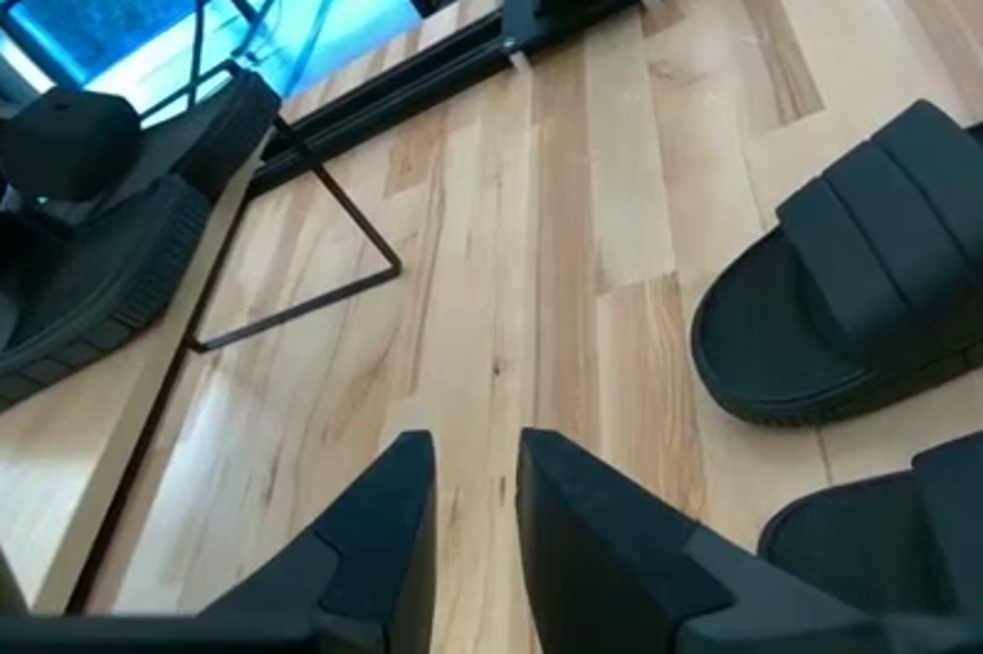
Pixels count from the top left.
How far apart sideways are the gripper tips and the black slide near x=964, y=235, and in what direction? A rough figure will do. Answer in a sentence.
The side-to-side move that centers the gripper on the black slide near x=964, y=235 is 17 centimeters right.
How much farther forward along the gripper's pointing direction is the black slide near x=964, y=235 than the fingertips? A rough figure will do. Answer in a sentence.
Looking down the gripper's axis, the fingertips are behind the black slide near x=964, y=235 by 16 centimeters.
